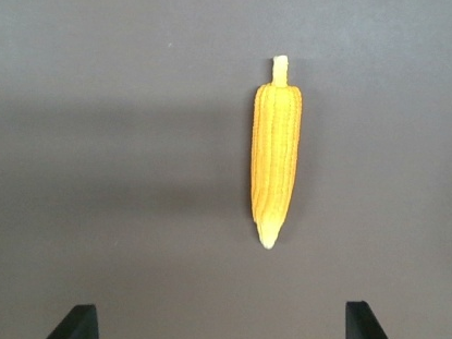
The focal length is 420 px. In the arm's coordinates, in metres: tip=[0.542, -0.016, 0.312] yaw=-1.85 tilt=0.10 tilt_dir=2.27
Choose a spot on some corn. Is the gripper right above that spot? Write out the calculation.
Corn: at (276, 146)
Spot straight below the gripper: (252, 160)
Gap right in the image ≈ 0.023 m
Gap up in the image ≈ 0.016 m
Image right, in the arm's axes = (cos(yaw), sin(yaw)) = (cos(-1.85), sin(-1.85)) = (-0.276, -0.961)
Image up, in the arm's axes = (-sin(yaw), cos(yaw)) = (0.961, -0.276)
Move = gap right * image right + gap up * image up = 0.023 * (-0.276, -0.961) + 0.016 * (0.961, -0.276) = (0.009, -0.027) m
New position = tip + move = (0.542, -0.016) + (0.009, -0.027) = (0.551, -0.043) m
Distance to move = sqrt(0.009^2 + (-0.027)^2) = 0.028 m
Lined up (within 0.02 m)? 0.028 >= 0.02, so no
